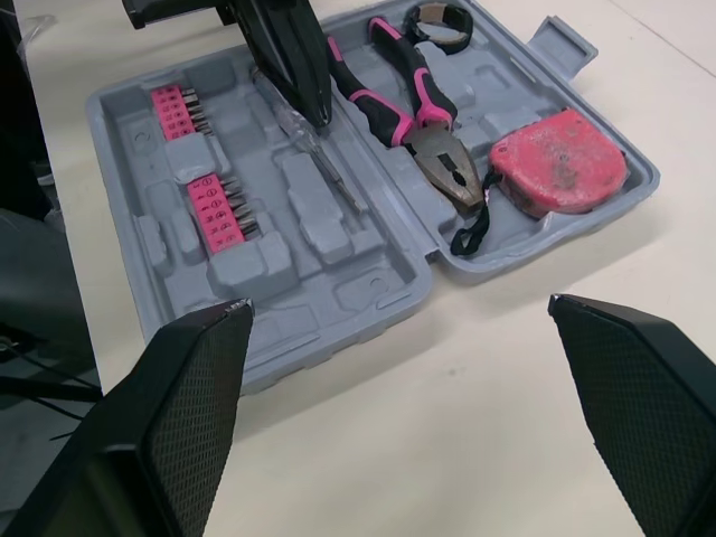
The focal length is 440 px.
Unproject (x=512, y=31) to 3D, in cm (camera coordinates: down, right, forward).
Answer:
(-16.9, 10.7, 30.8)

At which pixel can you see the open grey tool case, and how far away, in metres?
[337, 281], 0.205 metres

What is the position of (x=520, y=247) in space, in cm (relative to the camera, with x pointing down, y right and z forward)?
(-1.1, 7.2, 19.7)

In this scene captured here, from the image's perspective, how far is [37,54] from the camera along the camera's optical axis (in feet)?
0.981

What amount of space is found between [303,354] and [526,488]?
0.324ft

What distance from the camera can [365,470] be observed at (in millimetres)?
168

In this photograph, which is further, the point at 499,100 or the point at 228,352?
the point at 499,100

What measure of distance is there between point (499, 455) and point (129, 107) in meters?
0.268

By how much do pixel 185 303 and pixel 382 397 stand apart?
9.5 cm

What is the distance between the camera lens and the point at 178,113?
24.6 cm

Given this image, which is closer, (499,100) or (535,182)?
(535,182)

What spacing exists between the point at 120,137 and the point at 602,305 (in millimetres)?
258

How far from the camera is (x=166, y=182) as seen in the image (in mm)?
230

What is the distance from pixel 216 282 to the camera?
195 millimetres

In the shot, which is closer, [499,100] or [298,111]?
[298,111]

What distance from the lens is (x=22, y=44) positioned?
1.003 ft

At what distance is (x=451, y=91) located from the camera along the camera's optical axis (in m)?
0.252

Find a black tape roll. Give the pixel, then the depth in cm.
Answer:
(436, 22), 29.4 cm

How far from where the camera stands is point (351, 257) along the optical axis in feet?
0.668
